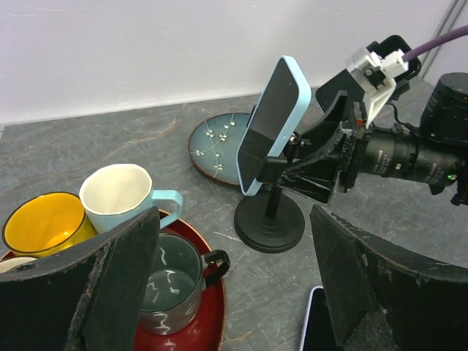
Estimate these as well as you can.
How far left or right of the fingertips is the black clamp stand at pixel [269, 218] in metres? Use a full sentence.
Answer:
The side offset from the fingertips to the black clamp stand works out to 0.050 m to the right.
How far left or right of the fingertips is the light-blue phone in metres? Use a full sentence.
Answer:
The side offset from the fingertips to the light-blue phone works out to 0.037 m to the right.
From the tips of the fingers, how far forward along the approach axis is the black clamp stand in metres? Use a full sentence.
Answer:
Projected onto the approach axis, the distance from the fingertips to the black clamp stand comes to 0.152 m.
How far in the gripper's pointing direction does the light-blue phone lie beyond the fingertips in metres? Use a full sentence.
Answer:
Measured along the approach axis, the fingertips are short of the light-blue phone by 0.151 m.
